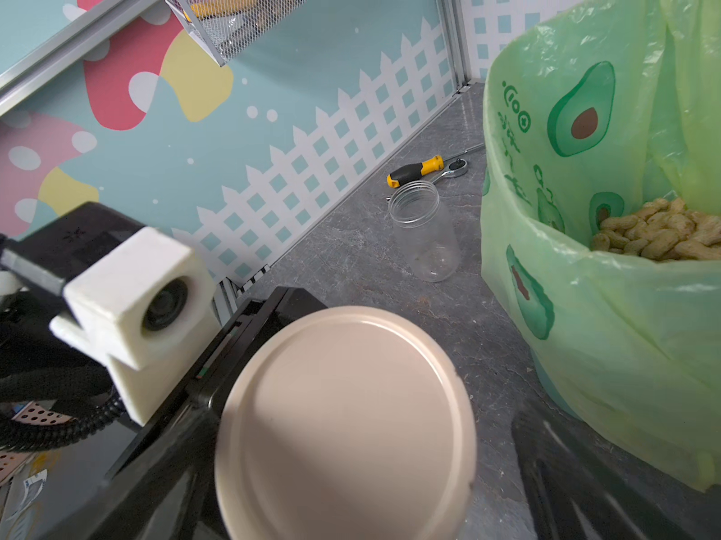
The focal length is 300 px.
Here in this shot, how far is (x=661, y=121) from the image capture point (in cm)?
22.7

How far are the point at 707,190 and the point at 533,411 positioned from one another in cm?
28.6

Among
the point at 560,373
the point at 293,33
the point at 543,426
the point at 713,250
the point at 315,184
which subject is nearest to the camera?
the point at 543,426

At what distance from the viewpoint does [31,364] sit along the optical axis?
0.453 ft

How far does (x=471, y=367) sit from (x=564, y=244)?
0.910 ft

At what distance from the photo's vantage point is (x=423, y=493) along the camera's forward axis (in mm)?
86

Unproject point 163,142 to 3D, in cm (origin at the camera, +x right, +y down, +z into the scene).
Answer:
(-33.6, -20.4, 50.7)

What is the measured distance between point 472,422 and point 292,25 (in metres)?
0.640

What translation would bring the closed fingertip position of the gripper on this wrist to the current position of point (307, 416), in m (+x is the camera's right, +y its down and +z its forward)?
(-0.017, -0.003, 0.005)

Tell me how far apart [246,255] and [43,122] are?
0.367 metres

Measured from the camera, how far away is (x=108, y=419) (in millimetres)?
142

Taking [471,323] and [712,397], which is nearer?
[712,397]

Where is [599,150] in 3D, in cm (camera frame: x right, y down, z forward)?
(19.1, -9.0, 24.1)

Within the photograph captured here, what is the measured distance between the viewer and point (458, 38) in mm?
683

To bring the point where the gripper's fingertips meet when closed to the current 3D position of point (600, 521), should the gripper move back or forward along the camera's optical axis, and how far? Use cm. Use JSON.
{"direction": "back", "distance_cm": 3.2}

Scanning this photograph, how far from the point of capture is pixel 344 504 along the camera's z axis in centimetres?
8.8

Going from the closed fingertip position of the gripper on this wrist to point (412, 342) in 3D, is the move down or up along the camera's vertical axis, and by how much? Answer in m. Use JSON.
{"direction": "up", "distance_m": 0.024}

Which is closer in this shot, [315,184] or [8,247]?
[8,247]

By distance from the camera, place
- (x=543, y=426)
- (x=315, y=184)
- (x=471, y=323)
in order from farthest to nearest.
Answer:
(x=315, y=184)
(x=471, y=323)
(x=543, y=426)

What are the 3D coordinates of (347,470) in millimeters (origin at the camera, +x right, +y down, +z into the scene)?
(-4, 57, 93)

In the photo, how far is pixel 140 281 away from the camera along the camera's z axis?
0.088 meters

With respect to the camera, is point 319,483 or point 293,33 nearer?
point 319,483

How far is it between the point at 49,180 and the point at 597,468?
0.679 meters

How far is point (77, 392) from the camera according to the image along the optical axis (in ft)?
0.473

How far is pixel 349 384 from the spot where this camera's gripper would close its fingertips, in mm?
16

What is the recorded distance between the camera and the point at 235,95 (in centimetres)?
52.8

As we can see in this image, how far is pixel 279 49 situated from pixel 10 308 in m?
0.557
